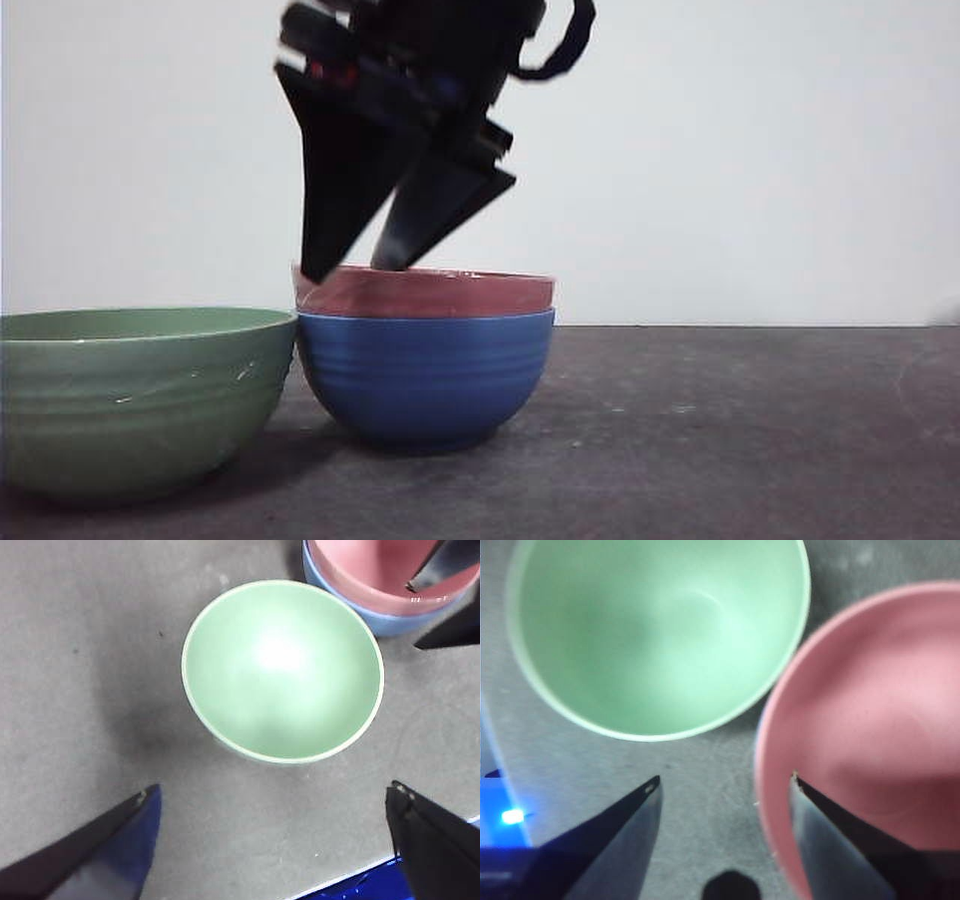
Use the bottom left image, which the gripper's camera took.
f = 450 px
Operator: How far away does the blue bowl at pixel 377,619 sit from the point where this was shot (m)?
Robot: 0.352
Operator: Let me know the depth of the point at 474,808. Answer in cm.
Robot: 37.1
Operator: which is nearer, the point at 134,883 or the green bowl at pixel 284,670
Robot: point at 134,883
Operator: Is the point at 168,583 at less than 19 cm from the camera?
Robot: no
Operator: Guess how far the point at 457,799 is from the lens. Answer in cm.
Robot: 37.3
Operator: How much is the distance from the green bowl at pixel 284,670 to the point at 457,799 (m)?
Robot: 0.183
